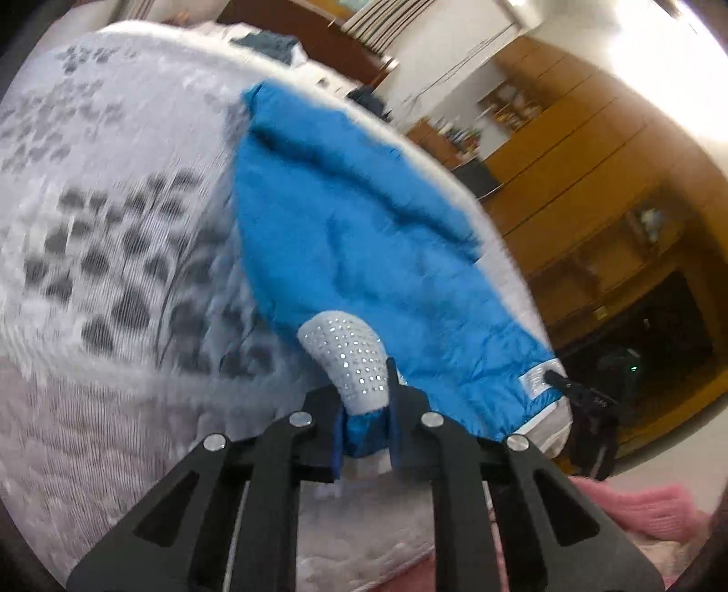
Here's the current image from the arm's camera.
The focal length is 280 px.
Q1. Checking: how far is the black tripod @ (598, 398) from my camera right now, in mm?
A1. 269 millimeters

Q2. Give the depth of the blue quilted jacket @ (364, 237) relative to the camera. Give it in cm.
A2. 27.1 centimeters

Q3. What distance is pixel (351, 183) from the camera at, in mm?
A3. 310 millimeters

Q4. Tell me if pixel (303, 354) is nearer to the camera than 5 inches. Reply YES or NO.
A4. NO

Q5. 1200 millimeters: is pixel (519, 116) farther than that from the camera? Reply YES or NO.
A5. YES

